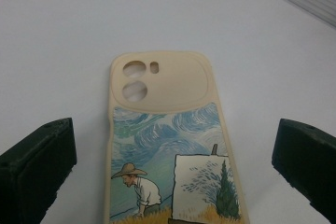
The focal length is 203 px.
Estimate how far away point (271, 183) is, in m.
0.134
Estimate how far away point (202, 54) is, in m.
0.172
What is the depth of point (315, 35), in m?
0.205
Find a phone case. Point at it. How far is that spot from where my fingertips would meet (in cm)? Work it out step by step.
Where the fingertips would meet: pixel (173, 125), depth ≈ 11.4 cm
Phone case: pixel (170, 154), depth ≈ 12.9 cm
Forward = object depth - fingertip depth = 12.9 - 11.4 = 1.5 cm
Right of the fingertips ≈ 0.0 cm
Down from the fingertips ≈ 1.9 cm
Straight-line distance = √(forward² + right² + down²) = √(1.5² + 0.0² + 1.9²) = 2.4 cm
